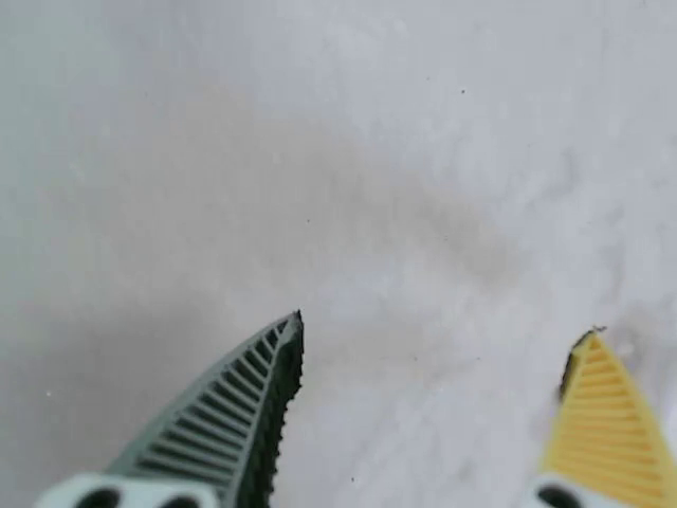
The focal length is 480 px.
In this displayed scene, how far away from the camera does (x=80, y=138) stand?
16.6cm

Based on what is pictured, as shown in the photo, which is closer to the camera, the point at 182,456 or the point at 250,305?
the point at 182,456

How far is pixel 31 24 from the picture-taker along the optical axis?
0.168m

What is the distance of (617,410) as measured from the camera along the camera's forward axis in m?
0.095

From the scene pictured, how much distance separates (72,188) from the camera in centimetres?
16.6

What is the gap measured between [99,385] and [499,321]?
13.6cm

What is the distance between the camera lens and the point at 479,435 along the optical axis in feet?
0.507

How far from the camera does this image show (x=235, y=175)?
162 mm

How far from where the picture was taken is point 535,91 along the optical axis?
0.154 m

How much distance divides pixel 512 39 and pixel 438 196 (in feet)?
0.181

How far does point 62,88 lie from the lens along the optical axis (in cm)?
16.7

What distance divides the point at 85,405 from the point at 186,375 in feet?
0.123

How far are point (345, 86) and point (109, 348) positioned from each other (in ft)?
0.393

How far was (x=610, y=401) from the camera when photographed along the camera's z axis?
0.318ft

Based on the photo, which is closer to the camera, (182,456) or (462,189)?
(182,456)

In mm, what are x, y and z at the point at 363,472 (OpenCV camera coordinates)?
(8, 71, 157)

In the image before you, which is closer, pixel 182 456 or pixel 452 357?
pixel 182 456

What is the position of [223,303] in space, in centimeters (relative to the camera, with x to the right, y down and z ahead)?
(-3.9, 1.6, 16.1)

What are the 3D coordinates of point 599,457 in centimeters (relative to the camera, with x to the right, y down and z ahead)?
(4.7, 3.6, 8.6)

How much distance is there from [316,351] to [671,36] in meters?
0.152

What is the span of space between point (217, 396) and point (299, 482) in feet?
0.263
